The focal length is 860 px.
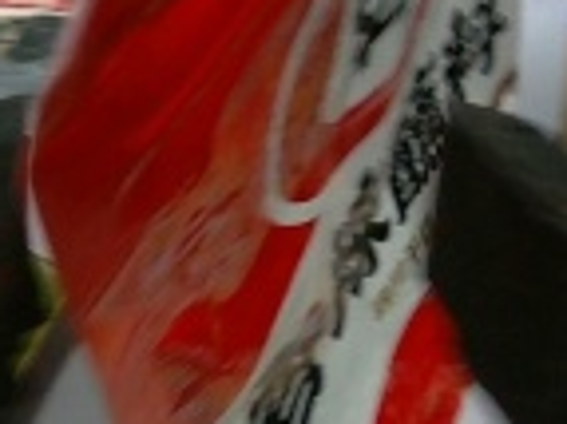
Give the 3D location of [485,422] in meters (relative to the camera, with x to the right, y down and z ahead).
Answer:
(0.055, 0.058, 0.255)

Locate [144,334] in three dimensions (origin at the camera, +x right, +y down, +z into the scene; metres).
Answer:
(-0.015, 0.013, 0.095)

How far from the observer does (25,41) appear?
0.305 meters

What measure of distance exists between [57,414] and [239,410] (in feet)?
0.452

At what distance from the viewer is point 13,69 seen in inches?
11.77

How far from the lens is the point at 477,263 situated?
0.319 feet

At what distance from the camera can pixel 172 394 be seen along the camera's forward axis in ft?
0.326

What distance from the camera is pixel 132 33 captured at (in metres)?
0.080

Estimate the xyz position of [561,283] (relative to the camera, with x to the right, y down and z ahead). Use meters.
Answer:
(0.024, 0.006, 0.083)

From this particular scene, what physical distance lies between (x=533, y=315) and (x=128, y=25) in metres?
0.048

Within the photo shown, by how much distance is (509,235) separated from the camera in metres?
0.090

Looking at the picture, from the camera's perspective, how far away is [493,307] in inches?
3.75

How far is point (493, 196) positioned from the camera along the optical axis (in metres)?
0.093

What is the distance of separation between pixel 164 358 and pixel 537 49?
1.191ft

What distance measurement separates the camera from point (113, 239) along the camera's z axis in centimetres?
8.8
